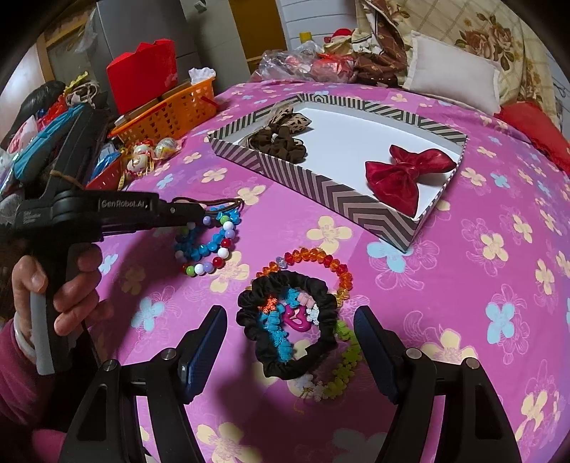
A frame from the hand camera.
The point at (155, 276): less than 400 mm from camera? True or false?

True.

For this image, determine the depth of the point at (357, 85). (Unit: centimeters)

About 52.8 cm.

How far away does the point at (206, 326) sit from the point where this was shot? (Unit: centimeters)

About 9.1 cm.

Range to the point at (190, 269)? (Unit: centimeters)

About 18.3 cm.

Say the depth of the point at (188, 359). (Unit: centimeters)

About 7.0 cm.

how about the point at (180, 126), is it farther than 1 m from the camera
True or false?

False.

